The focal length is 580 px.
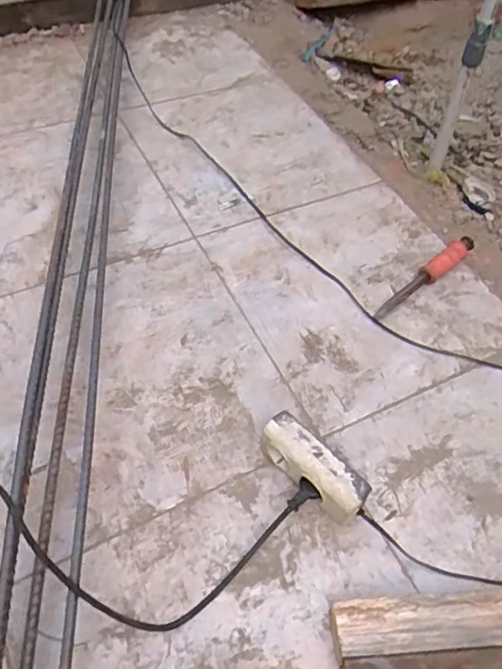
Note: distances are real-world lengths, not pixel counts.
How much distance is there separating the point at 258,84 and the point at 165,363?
763 millimetres

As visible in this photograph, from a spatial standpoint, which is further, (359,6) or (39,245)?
(359,6)

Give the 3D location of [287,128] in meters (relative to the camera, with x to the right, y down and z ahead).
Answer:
(0.074, -0.417, 1.154)

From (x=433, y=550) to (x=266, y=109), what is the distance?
910mm

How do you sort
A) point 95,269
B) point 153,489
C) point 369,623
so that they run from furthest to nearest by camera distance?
point 95,269
point 153,489
point 369,623

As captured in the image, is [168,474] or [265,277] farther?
[265,277]

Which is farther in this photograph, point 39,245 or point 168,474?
point 39,245

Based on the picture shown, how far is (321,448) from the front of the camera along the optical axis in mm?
671

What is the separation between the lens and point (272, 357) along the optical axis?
0.816m

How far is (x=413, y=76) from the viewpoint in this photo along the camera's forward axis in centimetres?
139.5

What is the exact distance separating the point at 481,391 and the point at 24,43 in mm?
1242

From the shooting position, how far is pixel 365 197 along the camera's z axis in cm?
103.7

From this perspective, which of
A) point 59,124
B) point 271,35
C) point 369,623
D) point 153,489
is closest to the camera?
point 369,623

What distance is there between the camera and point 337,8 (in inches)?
57.67

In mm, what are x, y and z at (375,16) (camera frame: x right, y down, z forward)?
(333, -849, 1502)

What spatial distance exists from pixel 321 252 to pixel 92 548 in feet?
1.817

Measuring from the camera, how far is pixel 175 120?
3.798ft

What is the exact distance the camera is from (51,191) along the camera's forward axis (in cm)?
98.5

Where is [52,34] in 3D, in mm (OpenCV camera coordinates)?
(-466, -703, 1337)

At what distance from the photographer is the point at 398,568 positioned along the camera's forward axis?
0.651m

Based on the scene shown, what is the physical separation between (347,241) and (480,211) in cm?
33.2

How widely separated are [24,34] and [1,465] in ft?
3.599

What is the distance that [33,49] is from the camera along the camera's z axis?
1.295 metres
